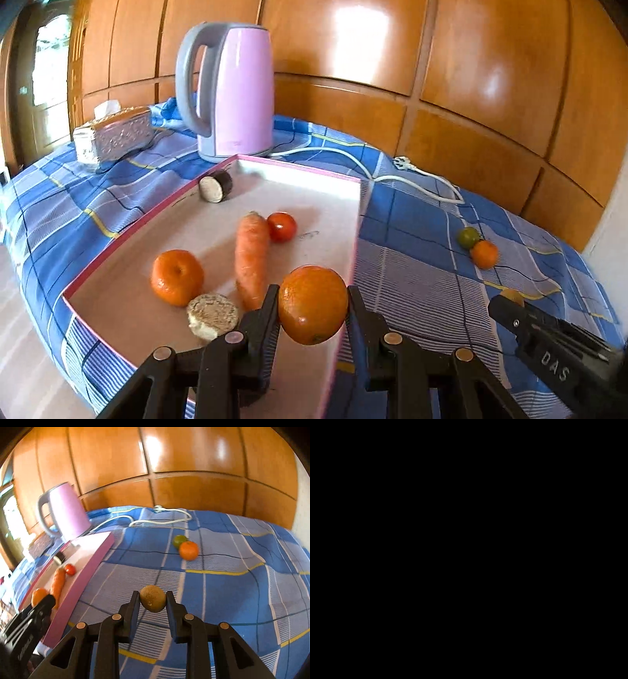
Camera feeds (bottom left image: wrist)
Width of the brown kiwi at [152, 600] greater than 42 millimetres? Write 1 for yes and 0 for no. 0
